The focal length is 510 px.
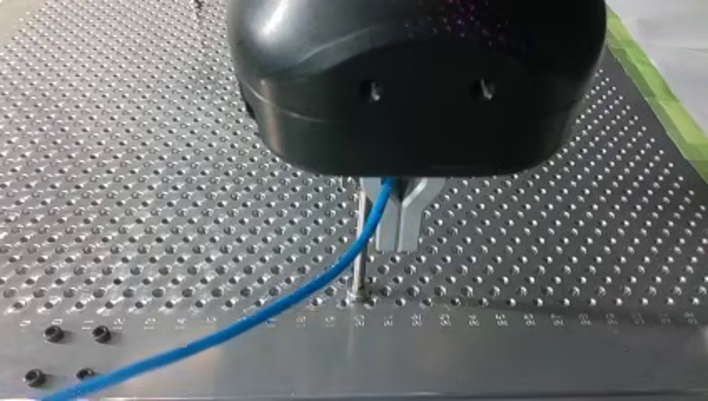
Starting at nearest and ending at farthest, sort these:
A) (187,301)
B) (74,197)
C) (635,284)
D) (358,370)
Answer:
(358,370) < (187,301) < (635,284) < (74,197)

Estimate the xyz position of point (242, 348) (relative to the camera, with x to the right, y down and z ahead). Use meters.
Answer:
(-0.076, 0.086, 0.330)

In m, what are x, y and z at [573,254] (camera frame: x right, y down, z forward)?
(0.170, 0.031, 0.404)

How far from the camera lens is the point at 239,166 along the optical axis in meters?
0.461

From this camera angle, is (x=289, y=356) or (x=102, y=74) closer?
(x=289, y=356)

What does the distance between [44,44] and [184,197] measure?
0.331m

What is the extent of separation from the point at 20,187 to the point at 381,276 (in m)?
0.309

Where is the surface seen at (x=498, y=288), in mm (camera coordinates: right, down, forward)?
(102, 53, 375)

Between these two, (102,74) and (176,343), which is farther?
(102,74)

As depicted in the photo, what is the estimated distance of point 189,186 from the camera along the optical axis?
1.429ft

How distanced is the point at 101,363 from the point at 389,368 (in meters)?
0.180

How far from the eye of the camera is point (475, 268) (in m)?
0.388

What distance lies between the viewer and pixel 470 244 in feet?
1.328

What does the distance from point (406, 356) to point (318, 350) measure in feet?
0.190

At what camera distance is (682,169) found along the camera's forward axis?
19.32 inches

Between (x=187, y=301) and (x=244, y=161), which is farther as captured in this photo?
(x=244, y=161)

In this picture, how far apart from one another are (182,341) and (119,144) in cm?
23.2

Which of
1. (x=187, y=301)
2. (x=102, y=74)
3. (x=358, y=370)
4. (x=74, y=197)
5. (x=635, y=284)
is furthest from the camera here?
(x=102, y=74)

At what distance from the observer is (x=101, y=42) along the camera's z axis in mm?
604

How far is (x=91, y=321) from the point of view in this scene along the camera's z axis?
33.8 centimetres

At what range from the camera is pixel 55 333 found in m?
0.325

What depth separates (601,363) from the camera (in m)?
0.336

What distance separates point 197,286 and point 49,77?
13.52 inches
